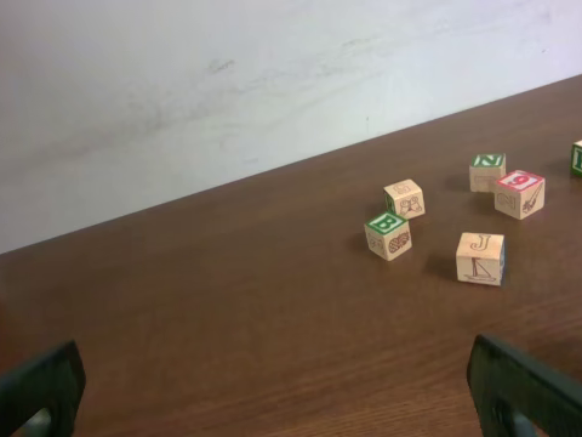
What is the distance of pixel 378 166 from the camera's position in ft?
1.759

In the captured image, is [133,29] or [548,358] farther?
[133,29]

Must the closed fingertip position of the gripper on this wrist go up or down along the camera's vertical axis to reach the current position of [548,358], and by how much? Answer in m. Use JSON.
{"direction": "down", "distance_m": 0.055}

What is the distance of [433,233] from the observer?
0.387m

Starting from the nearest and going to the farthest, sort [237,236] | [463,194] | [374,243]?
[374,243] < [463,194] < [237,236]

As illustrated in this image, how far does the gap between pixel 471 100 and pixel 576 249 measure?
352 mm

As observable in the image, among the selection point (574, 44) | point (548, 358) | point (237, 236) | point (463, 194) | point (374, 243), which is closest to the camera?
point (548, 358)

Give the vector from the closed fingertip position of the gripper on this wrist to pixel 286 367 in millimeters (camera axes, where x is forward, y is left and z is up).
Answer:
(206, -1, -80)

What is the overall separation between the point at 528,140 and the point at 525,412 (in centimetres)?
49.4

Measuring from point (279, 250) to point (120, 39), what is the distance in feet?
1.171

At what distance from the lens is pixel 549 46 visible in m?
0.575

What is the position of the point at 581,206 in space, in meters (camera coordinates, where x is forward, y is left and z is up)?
(0.362, -0.263, 0.010)

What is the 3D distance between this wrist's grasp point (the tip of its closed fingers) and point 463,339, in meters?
0.230

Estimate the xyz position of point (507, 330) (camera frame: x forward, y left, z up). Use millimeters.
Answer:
(277, -150, -78)

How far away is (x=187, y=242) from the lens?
1.671 ft

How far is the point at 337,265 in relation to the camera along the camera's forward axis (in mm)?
388

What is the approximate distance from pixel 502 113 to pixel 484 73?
70 mm

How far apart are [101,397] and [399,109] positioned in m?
0.530

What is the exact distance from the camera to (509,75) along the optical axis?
591 mm

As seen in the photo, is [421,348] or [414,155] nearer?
[421,348]

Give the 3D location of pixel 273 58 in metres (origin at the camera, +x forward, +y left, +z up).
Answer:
(0.546, 0.025, 0.221)

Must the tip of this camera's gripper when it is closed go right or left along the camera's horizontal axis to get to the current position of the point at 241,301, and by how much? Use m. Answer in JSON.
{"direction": "left", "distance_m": 0.044}

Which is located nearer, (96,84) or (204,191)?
(96,84)

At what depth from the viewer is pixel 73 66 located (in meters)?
0.526

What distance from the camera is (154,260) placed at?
1.622ft

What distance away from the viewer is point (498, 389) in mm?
83

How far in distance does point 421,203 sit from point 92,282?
1.340ft
